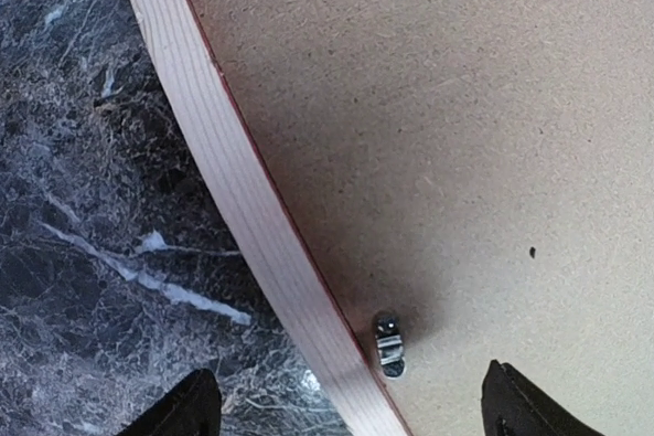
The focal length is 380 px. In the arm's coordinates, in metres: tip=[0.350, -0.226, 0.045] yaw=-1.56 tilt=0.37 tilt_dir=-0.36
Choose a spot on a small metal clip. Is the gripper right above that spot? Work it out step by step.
Small metal clip: pixel (390, 349)
Where the gripper would land: (346, 370)
Gap right in the image ≈ 0.015 m
Gap up in the image ≈ 0.002 m
Image right, in the arm's axes = (cos(yaw), sin(yaw)) = (cos(-1.56), sin(-1.56)) = (0.011, -1.000)
Image up, in the arm's axes = (-sin(yaw), cos(yaw)) = (1.000, 0.011)
Move = gap right · image right + gap up · image up = 0.015 · (0.011, -1.000) + 0.002 · (1.000, 0.011) = (0.002, -0.015) m
Goal = tip + move = (0.350, -0.226) + (0.002, -0.015) = (0.352, -0.241) m
Distance to move = √(0.002² + (-0.015)²) = 0.015 m
Lined up (within 0.02 m)? 0.015 < 0.02, so yes
